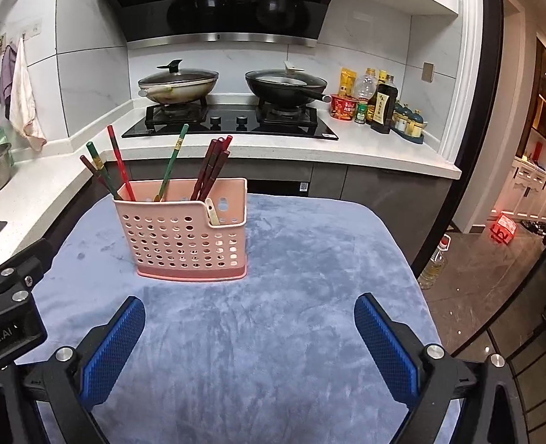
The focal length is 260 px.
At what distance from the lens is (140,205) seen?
0.993 ft

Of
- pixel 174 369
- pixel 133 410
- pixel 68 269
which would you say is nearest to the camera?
pixel 133 410

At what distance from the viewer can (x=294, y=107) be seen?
0.941 m

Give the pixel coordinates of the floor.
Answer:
[499,280]

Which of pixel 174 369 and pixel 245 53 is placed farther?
pixel 245 53

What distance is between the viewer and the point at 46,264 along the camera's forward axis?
0.335ft

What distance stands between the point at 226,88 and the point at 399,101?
3.068ft

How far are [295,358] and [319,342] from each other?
4.0cm

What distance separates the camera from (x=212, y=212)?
0.380 meters

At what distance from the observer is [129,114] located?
1.008 meters

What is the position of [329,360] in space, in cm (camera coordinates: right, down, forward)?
(7.6, 17.8, 29.5)

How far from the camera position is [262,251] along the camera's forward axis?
449 mm

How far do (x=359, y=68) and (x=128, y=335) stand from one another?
4.653 feet

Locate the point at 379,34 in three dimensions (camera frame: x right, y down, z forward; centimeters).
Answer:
(57.4, -96.2, 99.1)

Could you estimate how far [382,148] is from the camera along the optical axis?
860 mm

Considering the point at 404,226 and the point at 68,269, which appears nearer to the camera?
the point at 68,269

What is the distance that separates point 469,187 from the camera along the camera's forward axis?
5.936ft

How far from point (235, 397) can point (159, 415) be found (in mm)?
94
